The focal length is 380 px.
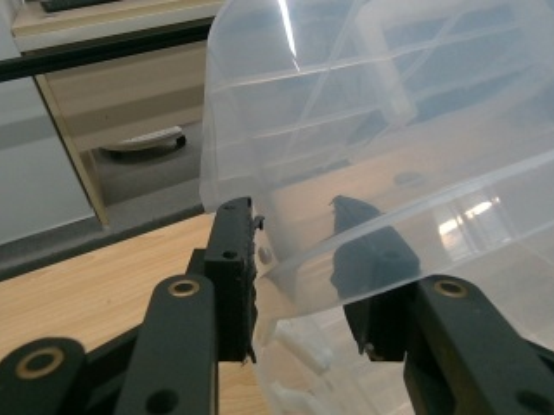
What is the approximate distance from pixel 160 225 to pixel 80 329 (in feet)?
3.67

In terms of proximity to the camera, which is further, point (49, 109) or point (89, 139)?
point (89, 139)

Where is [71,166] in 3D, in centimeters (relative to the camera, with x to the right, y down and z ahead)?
(-71.8, -14.2, 126.9)

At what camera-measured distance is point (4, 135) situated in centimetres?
112.0

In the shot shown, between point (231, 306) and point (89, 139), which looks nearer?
point (231, 306)

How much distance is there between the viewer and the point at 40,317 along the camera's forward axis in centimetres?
36.8

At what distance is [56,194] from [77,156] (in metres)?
0.16

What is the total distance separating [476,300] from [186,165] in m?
1.79

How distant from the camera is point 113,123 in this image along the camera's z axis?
1288 millimetres

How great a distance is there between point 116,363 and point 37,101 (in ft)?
4.35

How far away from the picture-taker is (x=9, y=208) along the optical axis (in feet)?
4.07

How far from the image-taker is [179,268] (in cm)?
41.3

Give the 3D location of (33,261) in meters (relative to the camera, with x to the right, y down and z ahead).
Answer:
(-0.873, 0.196, 1.291)

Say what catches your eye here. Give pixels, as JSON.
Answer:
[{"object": "clear lid", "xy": [407, 130]}]

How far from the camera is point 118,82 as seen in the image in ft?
4.03

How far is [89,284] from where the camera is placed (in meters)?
0.40

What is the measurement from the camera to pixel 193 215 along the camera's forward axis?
148.4cm
